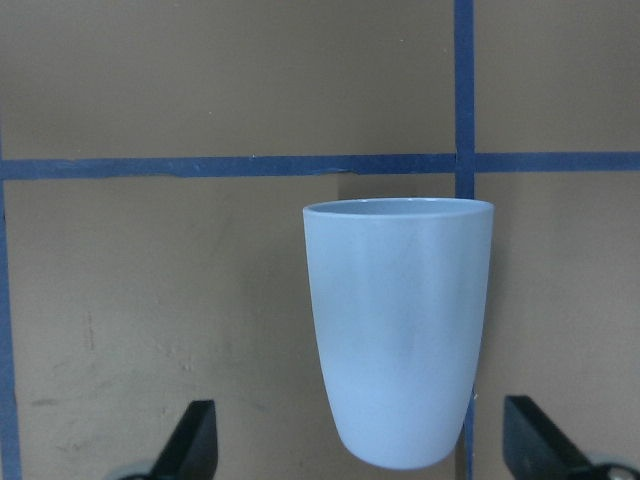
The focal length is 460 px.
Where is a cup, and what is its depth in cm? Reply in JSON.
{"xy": [398, 330], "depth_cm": 17.4}
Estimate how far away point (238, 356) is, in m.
0.236
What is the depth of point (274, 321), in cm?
23.5
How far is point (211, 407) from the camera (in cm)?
14.1
